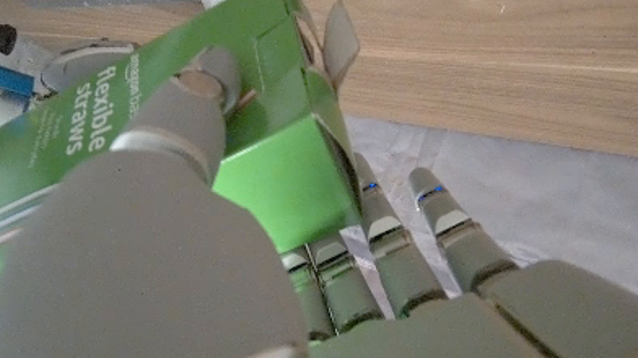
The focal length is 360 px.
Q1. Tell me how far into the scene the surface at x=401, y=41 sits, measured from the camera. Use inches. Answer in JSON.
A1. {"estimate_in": 14.8}

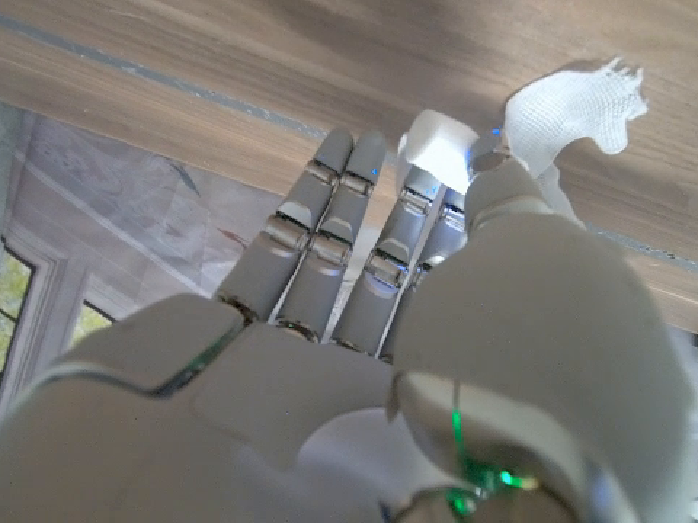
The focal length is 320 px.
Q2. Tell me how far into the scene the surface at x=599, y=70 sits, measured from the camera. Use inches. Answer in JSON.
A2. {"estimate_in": 5.5}

